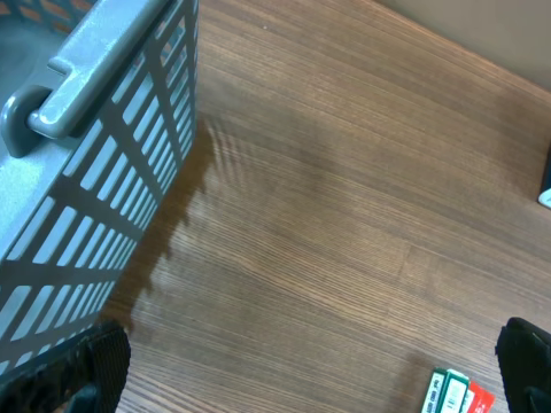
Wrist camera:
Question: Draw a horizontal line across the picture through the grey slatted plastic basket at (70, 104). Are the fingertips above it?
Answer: no

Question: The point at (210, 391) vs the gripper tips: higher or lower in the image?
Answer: lower

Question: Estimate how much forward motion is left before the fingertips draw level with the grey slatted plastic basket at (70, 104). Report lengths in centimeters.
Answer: 5.0

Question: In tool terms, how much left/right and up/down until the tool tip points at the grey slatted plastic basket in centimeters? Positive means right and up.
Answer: (-7.7, 5.0)

